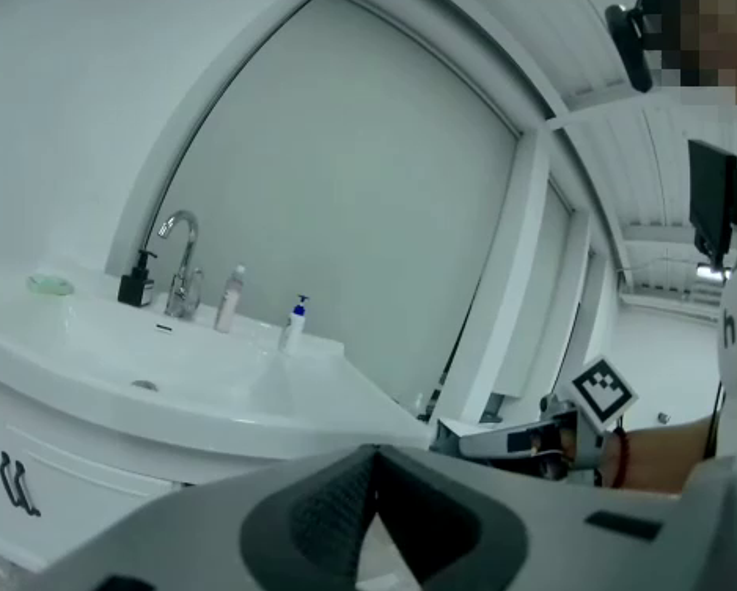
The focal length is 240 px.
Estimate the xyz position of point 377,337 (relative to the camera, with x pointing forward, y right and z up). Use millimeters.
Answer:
(1096, 44, -195)

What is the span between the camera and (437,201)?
3.839ft

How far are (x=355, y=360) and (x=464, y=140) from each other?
1.36m

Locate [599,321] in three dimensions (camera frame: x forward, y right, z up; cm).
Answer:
(191.8, 248.5, -19.4)

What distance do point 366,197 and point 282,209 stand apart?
35.9cm

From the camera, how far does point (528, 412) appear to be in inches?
64.23

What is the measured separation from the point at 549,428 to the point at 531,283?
1.83 metres

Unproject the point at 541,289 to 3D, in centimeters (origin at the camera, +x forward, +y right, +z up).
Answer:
(170.2, 142.3, 8.3)

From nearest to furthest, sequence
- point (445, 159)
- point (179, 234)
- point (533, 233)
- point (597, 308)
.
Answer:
point (179, 234) < point (445, 159) < point (533, 233) < point (597, 308)

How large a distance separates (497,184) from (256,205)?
140.4 cm

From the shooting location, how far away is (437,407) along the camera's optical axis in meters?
1.30

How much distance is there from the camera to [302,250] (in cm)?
91.2

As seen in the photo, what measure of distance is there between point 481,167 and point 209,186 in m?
1.41

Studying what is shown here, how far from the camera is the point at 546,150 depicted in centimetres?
135.3

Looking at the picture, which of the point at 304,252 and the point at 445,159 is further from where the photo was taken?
the point at 445,159

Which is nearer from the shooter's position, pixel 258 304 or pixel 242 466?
pixel 242 466

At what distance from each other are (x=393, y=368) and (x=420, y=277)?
1.577ft

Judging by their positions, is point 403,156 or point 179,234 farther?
point 403,156

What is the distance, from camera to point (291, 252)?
0.90m

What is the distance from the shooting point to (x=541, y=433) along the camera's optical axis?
176mm

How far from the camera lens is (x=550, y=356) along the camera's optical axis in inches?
65.86

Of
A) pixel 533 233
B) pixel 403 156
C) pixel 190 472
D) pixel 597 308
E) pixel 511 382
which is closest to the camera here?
pixel 190 472

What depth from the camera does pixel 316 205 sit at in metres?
0.92
